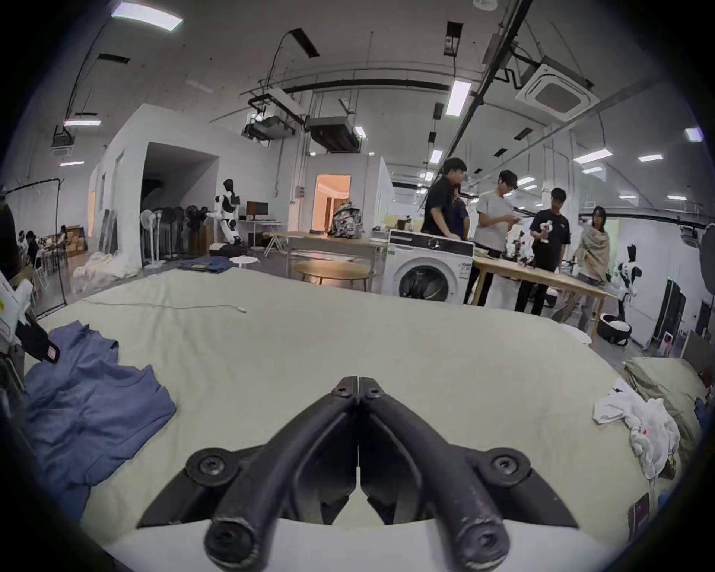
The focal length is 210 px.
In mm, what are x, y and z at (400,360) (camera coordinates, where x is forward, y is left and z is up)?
(458, -98, -169)

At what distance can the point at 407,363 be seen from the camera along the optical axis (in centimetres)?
44.6

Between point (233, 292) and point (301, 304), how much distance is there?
0.876 feet

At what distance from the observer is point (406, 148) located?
287.92 inches

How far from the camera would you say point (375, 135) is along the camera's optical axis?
730.9 centimetres

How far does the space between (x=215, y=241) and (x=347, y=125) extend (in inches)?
169.44

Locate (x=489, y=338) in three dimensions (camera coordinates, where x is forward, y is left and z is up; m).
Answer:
(0.580, -0.420, -0.167)

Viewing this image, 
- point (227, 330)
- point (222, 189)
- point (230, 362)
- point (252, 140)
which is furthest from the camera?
point (252, 140)

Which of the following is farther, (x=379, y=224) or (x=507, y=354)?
(x=379, y=224)

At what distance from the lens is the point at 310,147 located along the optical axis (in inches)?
230.66

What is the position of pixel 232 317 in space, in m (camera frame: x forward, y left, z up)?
(0.535, 0.358, -0.089)

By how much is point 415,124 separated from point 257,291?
8631mm

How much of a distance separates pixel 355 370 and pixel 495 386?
1.018 ft

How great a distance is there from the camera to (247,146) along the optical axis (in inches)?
171.17

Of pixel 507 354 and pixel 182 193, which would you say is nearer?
pixel 507 354

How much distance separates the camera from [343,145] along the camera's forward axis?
5130 millimetres

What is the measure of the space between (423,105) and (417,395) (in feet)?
25.488

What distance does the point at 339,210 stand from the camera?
164.3 centimetres

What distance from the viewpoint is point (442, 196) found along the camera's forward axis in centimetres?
177.4

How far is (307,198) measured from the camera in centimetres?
626.8

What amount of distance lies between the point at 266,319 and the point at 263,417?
0.335 m

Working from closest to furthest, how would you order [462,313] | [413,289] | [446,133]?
[462,313] < [413,289] < [446,133]

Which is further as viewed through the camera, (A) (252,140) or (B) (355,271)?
(A) (252,140)
